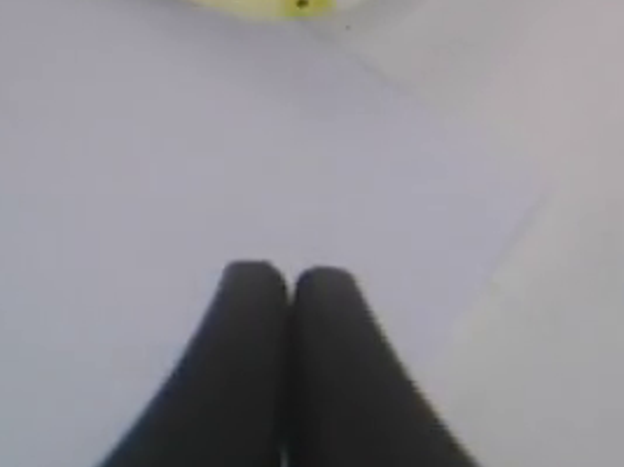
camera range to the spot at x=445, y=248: 21.1 centimetres
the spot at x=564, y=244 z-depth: 21.3 centimetres
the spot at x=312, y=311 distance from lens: 10.6 centimetres
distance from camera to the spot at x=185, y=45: 20.4 centimetres
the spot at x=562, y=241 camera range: 21.3 centimetres
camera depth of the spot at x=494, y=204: 21.1 centimetres
